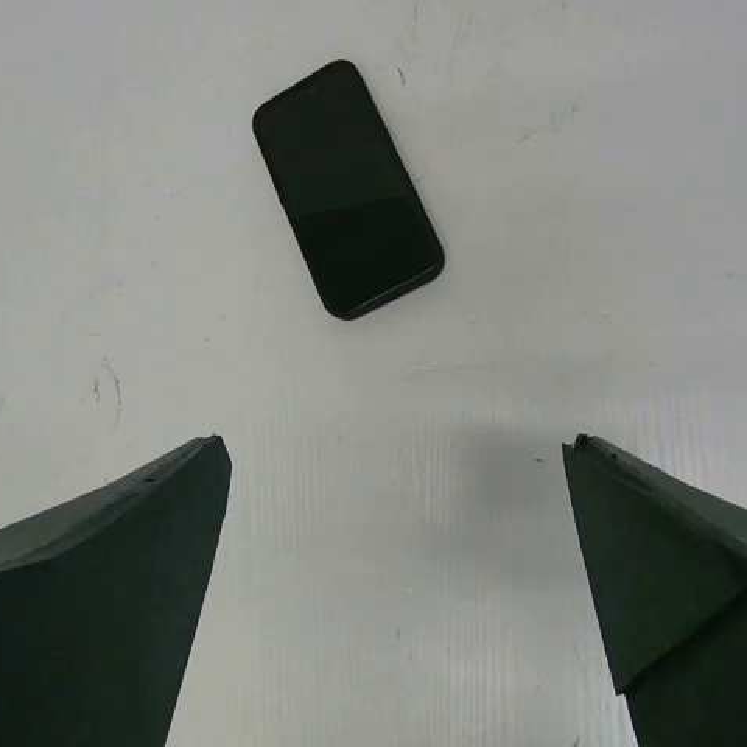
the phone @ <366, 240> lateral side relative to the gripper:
Left
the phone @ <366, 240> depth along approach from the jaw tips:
20 cm
